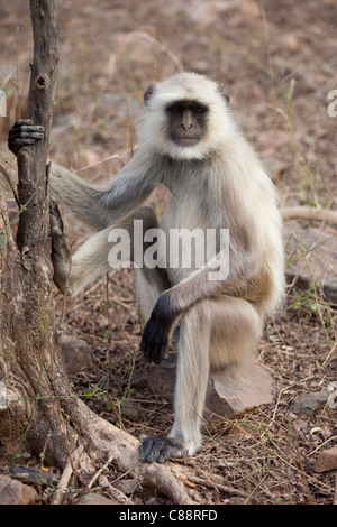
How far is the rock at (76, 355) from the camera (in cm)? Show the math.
Edges: (70, 335), (70, 375)
Actual size ~ 25.3 cm
Size in the image = 375 - 335 = 40 px
Focal length ~ 650 px
Distance = focal length * actual size / size in the image = 650 * 25.3 / 40 = 411.1 cm
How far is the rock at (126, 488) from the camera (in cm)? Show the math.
Edges: (112, 484), (138, 484)
Actual size ~ 12.0 cm
Size in the image = 138 - 112 = 26 px
Distance = focal length * actual size / size in the image = 650 * 12.0 / 26 = 300.0 cm
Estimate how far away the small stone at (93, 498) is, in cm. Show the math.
Edges: (73, 503), (118, 503)
Actual size ~ 19.1 cm
Size in the image = 118 - 73 = 45 px
Distance = focal length * actual size / size in the image = 650 * 19.1 / 45 = 275.9 cm
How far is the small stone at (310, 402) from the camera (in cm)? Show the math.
Edges: (295, 413), (326, 390)
Actual size ~ 22.3 cm
Size in the image = sqrt((326 - 295)**2 + (413 - 390)**2) = 39 px
Distance = focal length * actual size / size in the image = 650 * 22.3 / 39 = 371.7 cm
